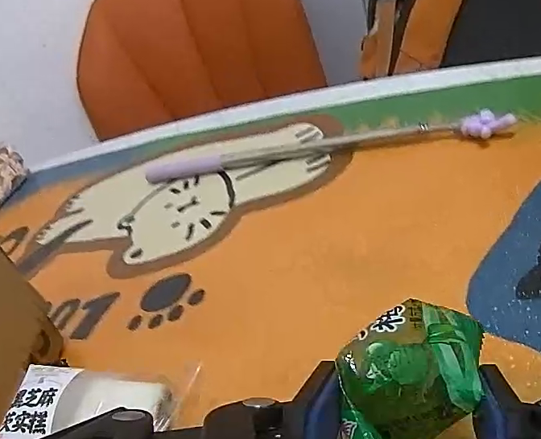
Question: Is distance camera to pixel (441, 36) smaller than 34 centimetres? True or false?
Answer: False

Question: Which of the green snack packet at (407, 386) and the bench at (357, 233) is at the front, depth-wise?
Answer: green snack packet

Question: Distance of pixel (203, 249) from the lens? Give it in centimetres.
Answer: 38.2

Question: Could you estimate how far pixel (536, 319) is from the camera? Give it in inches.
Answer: 8.4

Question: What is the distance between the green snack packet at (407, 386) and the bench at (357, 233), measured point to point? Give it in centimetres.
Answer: 19.7

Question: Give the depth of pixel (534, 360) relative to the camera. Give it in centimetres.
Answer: 19.9

